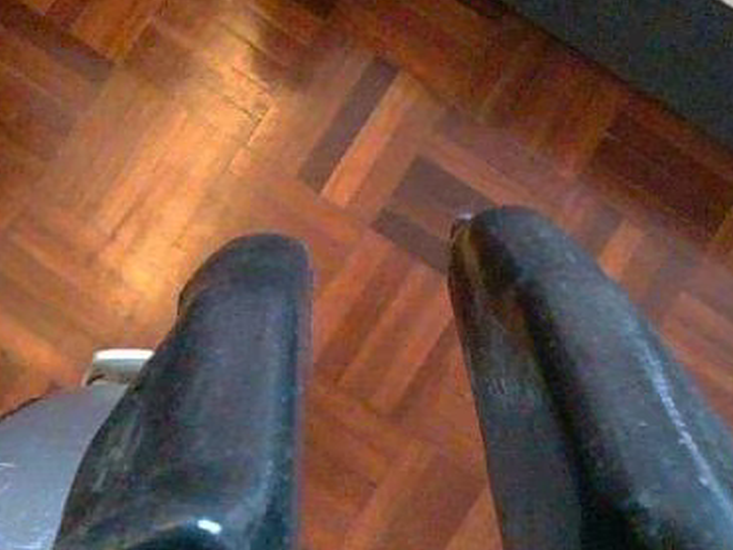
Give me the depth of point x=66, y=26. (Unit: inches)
26.7 in
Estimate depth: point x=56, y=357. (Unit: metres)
0.671 m
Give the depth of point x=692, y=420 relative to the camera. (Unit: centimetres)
6.1 cm
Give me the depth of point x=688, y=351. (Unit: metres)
0.692 m
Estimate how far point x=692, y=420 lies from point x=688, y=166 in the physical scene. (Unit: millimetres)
684 mm
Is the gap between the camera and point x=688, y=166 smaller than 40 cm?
No
